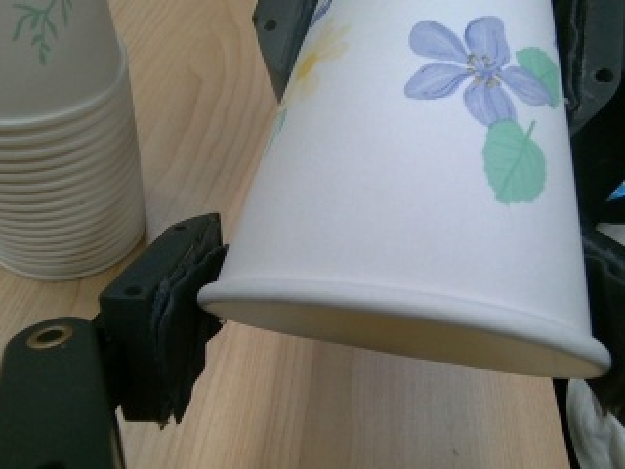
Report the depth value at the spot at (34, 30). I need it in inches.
4.6 in
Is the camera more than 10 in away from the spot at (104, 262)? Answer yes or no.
no
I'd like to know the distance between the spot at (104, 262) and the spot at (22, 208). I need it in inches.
2.1 in
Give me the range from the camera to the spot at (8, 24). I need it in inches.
4.4 in
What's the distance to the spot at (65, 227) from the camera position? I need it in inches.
6.8 in
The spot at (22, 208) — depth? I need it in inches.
6.2 in
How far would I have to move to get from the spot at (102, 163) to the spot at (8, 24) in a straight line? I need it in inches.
2.3 in
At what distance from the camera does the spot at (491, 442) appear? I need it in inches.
8.0 in
